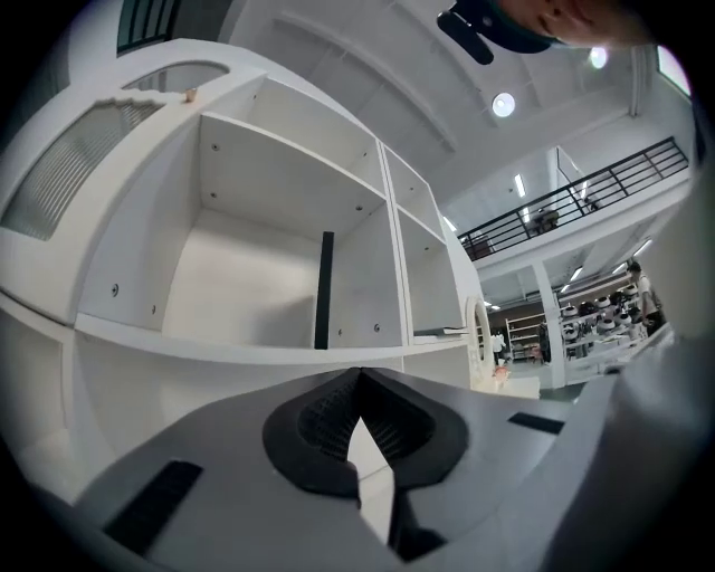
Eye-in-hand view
(1) From where this photo was taken, how far away is the spot at pixel (407, 308) (meters)? Round it. Reply in plain English.
Solution: 0.29m.
(2) If you measured straight from the spot at pixel (407, 308) to the spot at pixel (219, 291) with a ruler, what would you get (meters)? Round it. Reply in plain English.
Solution: About 0.39m apart.
(3) The spot at pixel (237, 150) vs the spot at pixel (272, 236): is the first one nearer the camera? Answer yes or no.
Solution: Yes.
(4) For this photo, is the spot at pixel (237, 295) or the spot at pixel (394, 332) closer to the camera? Reply in plain English.
Solution: Going with the spot at pixel (394, 332).
(5) What's the distance to the spot at pixel (219, 291) from the camera position (meters)? Round it. Reply in plain English.
Solution: I'd estimate 0.30m.
(6) Say the depth of the spot at pixel (236, 162). Use meters. Round it. Reply in plain English.
Solution: I'd say 0.23m.
(7) Could you work out the distance between the spot at pixel (237, 150) and the spot at pixel (237, 295) (meters)? Round it. Reply in plain English.
Solution: Close to 0.29m.
